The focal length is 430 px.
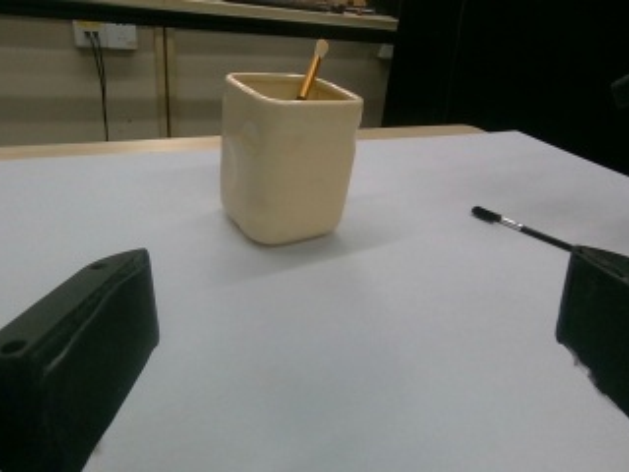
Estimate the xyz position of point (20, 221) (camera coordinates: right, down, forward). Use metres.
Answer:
(-0.214, -0.011, 0.307)

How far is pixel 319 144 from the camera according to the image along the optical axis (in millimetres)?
287

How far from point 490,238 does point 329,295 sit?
0.182 m

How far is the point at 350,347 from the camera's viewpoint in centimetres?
24.2

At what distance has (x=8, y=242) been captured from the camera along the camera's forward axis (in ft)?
0.927

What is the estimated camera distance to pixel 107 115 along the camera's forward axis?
1365mm

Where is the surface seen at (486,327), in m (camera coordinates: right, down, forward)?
(0.111, 0.059, 0.274)

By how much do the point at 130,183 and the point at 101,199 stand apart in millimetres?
37

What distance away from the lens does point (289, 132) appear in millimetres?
271

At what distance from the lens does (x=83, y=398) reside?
0.067 meters

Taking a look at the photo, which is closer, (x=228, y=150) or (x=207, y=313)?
(x=207, y=313)

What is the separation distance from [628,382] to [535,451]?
0.515ft

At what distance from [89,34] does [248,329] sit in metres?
1.316

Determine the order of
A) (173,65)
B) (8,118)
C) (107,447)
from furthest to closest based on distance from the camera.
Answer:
(173,65) → (8,118) → (107,447)

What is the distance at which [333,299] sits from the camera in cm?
27.6

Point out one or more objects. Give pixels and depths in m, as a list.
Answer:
- cup (289, 156): 0.279 m

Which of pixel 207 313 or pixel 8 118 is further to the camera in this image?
pixel 8 118

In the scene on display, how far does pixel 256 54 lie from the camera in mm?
1549
